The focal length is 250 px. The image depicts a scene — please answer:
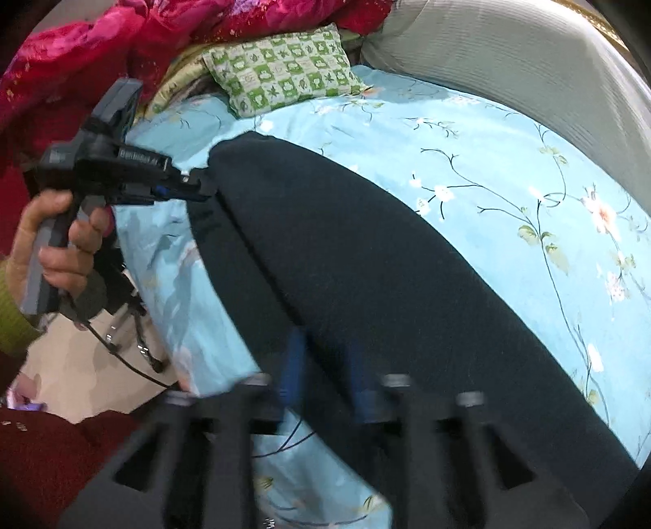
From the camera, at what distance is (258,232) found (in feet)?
0.633

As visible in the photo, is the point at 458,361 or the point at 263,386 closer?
the point at 263,386

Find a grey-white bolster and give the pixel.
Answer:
(529, 68)

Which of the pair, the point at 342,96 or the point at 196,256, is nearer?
the point at 196,256

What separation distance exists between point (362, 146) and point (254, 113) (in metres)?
0.255

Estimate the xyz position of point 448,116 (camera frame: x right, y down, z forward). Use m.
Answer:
(0.244, -0.300, 0.376)

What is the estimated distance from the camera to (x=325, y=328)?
14.0cm

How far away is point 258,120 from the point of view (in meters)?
0.399

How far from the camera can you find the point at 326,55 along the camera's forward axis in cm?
43.4

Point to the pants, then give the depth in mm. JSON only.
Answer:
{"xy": [387, 285], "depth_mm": 147}

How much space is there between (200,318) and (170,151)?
35.1cm

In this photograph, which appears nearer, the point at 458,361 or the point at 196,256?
the point at 458,361

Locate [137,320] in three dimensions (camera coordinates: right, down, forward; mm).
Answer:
(-867, 233, 925)

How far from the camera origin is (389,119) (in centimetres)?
38.5

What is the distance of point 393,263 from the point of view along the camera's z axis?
0.154 meters

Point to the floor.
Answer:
[81,366]

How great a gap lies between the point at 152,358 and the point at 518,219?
1.291 metres

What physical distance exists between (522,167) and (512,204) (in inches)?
4.78

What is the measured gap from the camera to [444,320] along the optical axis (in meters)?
0.130

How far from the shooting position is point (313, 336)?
13.9 cm
